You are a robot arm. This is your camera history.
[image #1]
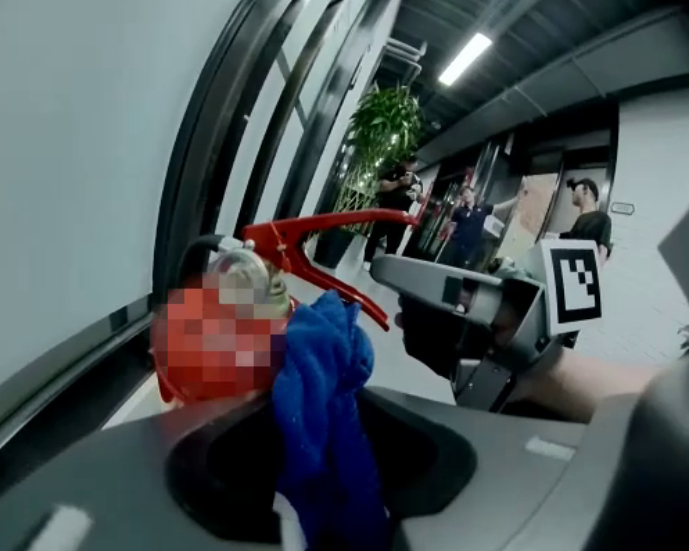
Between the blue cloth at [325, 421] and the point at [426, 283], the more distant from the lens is the point at [426, 283].
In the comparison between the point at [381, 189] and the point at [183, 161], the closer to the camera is the point at [183, 161].
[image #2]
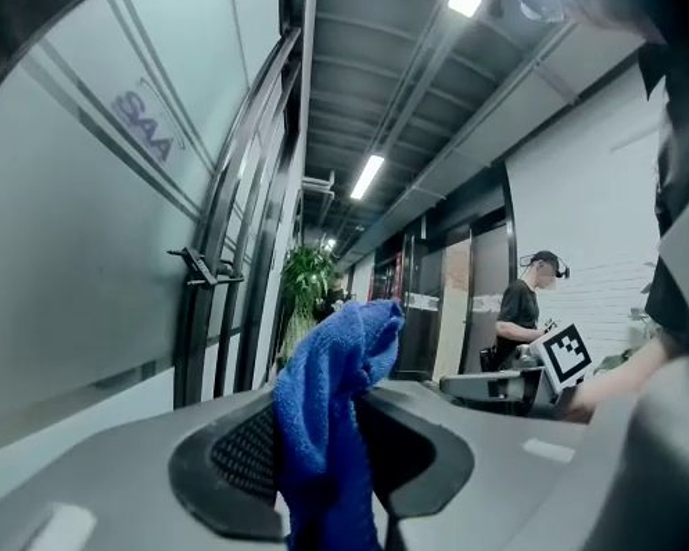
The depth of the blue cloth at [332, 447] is 8.4 cm.
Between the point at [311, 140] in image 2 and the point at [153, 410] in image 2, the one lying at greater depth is the point at [311, 140] in image 2.
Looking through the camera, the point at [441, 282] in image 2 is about 372.5 cm away.
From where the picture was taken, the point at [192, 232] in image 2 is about 55.2 cm away.
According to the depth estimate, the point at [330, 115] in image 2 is 226.6 cm from the camera.
